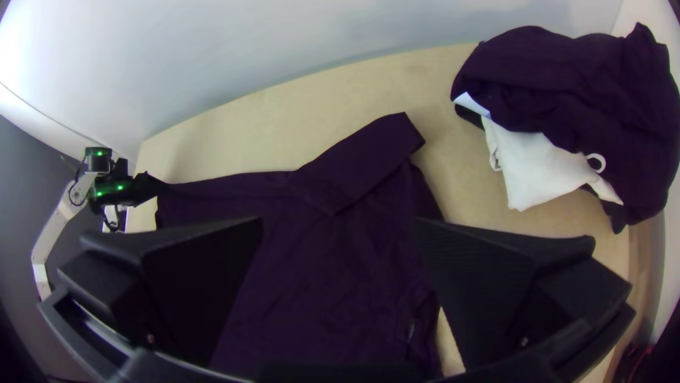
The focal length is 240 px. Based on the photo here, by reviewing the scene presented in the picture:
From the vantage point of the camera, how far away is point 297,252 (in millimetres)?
313

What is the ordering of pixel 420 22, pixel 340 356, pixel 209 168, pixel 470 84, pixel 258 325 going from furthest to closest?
1. pixel 209 168
2. pixel 420 22
3. pixel 258 325
4. pixel 340 356
5. pixel 470 84

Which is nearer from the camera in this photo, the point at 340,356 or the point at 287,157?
the point at 340,356

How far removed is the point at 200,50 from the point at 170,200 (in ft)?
1.111

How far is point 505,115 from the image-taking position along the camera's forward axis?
0.185 meters

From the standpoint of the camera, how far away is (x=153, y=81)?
1.440 feet

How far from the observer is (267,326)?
289 millimetres

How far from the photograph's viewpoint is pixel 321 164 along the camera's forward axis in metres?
0.321

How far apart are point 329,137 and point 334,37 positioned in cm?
19.4

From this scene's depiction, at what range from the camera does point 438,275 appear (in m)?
0.083

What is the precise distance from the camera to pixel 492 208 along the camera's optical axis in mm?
245

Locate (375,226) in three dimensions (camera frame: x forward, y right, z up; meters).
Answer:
(0.283, 0.041, -0.077)

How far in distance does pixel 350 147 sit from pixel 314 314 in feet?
0.742

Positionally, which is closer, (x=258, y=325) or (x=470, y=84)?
(x=470, y=84)

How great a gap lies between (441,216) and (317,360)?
9.82 inches

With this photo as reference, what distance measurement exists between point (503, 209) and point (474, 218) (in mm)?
40

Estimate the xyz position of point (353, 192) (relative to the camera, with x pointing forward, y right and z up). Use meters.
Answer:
(0.296, 0.015, -0.037)

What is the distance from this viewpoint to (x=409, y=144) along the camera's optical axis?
276 millimetres

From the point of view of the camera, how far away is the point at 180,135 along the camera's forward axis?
544 mm

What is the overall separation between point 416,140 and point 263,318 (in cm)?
32.9

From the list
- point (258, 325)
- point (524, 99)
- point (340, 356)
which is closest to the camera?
point (524, 99)

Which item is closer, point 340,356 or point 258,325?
point 340,356

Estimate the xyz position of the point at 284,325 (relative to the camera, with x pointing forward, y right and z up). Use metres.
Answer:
(0.281, -0.079, -0.229)
